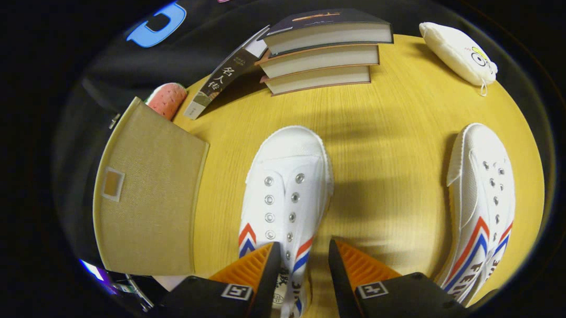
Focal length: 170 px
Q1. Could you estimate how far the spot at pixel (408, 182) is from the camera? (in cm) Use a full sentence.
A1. The estimated depth of the spot at pixel (408, 182) from the camera is 13.9 cm.

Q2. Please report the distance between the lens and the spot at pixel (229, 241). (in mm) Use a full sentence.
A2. The spot at pixel (229, 241) has a depth from the camera of 204 mm.

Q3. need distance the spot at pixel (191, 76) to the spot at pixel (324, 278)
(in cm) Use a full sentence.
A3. The spot at pixel (324, 278) lies at a distance from the spot at pixel (191, 76) of about 90.4 cm.

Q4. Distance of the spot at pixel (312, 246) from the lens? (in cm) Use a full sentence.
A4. Along the camera's viewing axis, the spot at pixel (312, 246) is 15.4 cm out.

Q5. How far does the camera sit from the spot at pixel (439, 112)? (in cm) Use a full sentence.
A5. The z-distance from the camera to the spot at pixel (439, 112) is 14.9 cm.

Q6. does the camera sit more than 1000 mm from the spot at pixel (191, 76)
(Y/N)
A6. N

